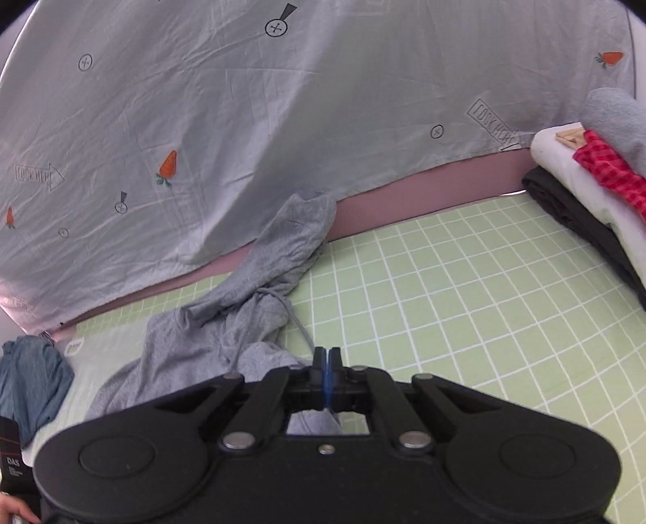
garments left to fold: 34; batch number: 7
(1) Give me the range from the camera to the printed grey sheet at <283, 100>. Report lengths in centimetres.
Solution: 35.4 cm
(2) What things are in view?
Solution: Crumpled grey garment, printed sheet, folded fabrics, blue cloth, black gripper, part of a hand
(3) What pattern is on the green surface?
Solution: It has a grid of white lines.
(4) If I drew a straight line from the hoodie at <250, 290> to point <235, 129>, how long would it be, in centimetres?
Solution: 23.9 cm
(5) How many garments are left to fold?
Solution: 34 garments
(6) Seen from the camera, which is farther off, point <175, 217> or the hoodie at <250, 290>?
Solution: Point <175, 217>
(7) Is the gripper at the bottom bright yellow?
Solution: No, the gripper is black.
